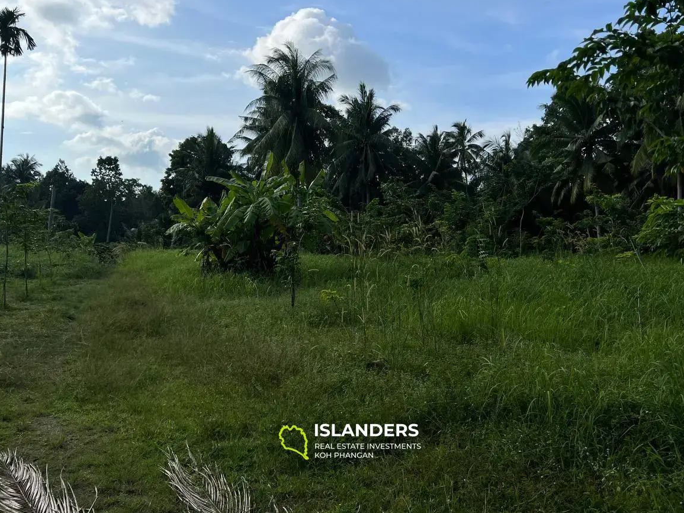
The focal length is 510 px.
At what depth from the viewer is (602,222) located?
10410mm

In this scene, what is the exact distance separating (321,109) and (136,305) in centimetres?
2110

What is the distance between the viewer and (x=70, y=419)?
3788 millimetres

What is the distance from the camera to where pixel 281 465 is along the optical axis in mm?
3041

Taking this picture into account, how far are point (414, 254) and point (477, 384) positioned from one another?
424 centimetres

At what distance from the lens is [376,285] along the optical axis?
256 inches

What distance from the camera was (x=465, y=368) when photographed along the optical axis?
13.2 feet

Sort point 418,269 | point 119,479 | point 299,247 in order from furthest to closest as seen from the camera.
point 299,247, point 418,269, point 119,479

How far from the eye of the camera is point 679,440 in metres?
2.87

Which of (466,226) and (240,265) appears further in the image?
(466,226)

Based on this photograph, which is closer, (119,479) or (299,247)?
(119,479)

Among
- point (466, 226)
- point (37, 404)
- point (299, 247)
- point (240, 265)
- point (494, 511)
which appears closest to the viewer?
point (494, 511)

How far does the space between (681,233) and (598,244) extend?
6.23 metres

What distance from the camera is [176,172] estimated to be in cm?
3611

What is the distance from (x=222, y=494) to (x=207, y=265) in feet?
27.9

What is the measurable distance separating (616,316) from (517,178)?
63.9ft

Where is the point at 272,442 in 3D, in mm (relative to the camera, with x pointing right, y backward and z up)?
(-440, -3216, -1175)

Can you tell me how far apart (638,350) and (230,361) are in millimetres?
3476

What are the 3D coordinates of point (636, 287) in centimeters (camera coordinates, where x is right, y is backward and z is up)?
(358, -611, -38)

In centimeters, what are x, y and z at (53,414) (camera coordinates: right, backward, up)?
(-219, -389, -120)

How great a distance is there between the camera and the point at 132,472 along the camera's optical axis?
117 inches

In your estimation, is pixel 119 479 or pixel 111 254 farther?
pixel 111 254

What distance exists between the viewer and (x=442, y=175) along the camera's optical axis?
31.1 metres
